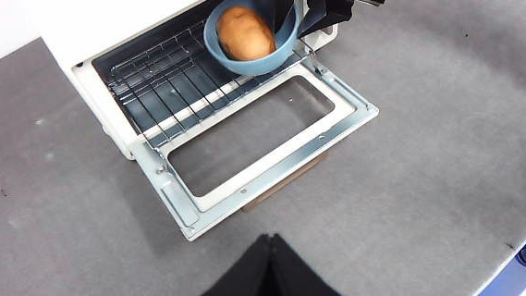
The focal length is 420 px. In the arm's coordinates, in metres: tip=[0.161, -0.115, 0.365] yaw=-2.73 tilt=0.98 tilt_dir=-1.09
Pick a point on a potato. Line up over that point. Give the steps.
Potato: pixel (245, 32)
Where the gripper would land: below the picture
Gap right in the picture ≈ -0.053 m
Gap up in the picture ≈ 0.388 m
Picture right, in the arm's axes = (cos(yaw), sin(yaw)) = (cos(-2.73), sin(-2.73)) = (-0.916, -0.400)
Picture up, in the arm's axes = (-sin(yaw), cos(yaw)) = (0.400, -0.916)
Move = gap right × picture right + gap up × picture up = -0.053 × (-0.916, -0.400) + 0.388 × (0.400, -0.916) = (0.204, -0.334) m
Goal = tip + move = (0.161, -0.115) + (0.204, -0.334) = (0.365, -0.449) m
Distance to move = √(0.204² + (-0.334)²) = 0.391 m
Lined up before moving (within 0.02 m)? 0.391 ≥ 0.02, so no
